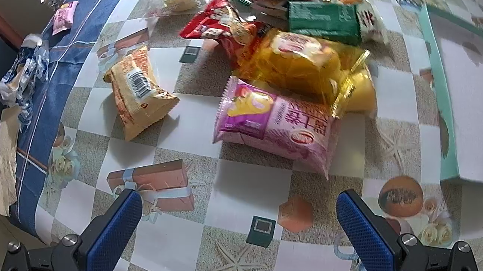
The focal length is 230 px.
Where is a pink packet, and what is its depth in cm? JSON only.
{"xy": [276, 130], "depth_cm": 16.9}
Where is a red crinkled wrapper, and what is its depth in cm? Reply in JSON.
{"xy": [220, 25], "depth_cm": 21.0}
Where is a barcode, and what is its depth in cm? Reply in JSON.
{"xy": [137, 92], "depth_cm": 20.7}
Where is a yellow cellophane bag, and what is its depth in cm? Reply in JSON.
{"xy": [298, 59], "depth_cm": 16.6}
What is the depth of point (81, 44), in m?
0.309
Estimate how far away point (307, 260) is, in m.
0.160
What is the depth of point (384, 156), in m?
0.179
